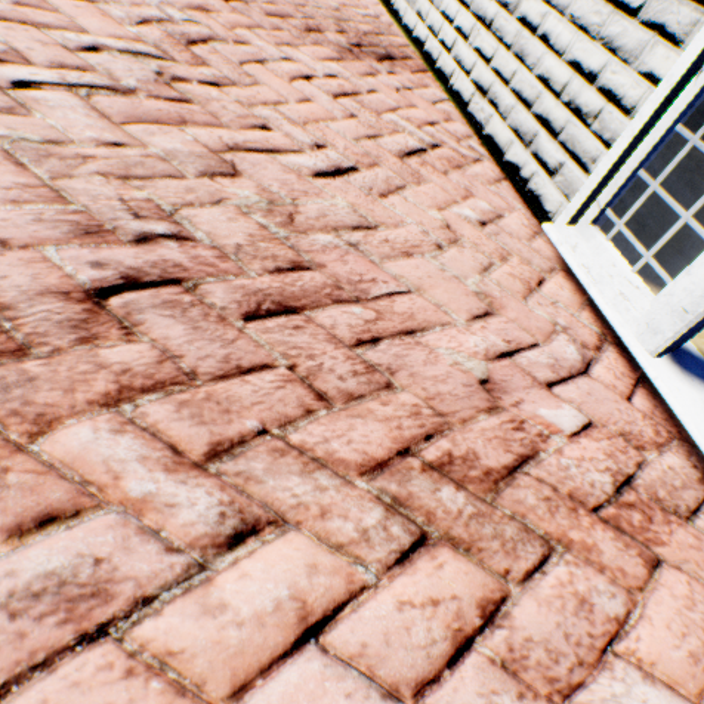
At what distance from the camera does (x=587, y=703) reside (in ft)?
3.09

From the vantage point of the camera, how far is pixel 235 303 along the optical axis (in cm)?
128

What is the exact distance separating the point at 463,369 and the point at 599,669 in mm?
776

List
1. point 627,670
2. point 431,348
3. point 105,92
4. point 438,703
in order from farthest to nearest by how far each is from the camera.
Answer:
1. point 105,92
2. point 431,348
3. point 627,670
4. point 438,703

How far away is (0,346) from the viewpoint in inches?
38.6

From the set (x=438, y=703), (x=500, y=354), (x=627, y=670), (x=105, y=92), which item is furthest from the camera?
(x=105, y=92)

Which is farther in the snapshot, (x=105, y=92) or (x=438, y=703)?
(x=105, y=92)

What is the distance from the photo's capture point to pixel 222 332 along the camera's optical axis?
3.97ft

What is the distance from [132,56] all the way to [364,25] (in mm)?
2080

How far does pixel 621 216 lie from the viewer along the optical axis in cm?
240

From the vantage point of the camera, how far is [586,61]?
1.95 meters

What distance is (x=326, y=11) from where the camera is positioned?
3289 mm

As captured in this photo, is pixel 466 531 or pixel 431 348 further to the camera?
pixel 431 348

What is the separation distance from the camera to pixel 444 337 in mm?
1499

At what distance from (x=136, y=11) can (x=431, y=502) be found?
255cm

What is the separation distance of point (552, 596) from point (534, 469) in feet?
1.06

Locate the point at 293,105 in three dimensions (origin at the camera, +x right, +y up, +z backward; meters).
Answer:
(-0.27, 1.13, -2.17)

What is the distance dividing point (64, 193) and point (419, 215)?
1250mm

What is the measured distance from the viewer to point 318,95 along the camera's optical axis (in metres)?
2.34

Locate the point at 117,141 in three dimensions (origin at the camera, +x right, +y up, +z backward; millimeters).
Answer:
(-775, 695, -1552)

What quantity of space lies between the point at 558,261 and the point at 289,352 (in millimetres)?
1439

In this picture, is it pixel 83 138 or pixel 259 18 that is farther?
pixel 259 18

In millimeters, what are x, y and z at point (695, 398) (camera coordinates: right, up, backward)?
(1115, -152, -1556)
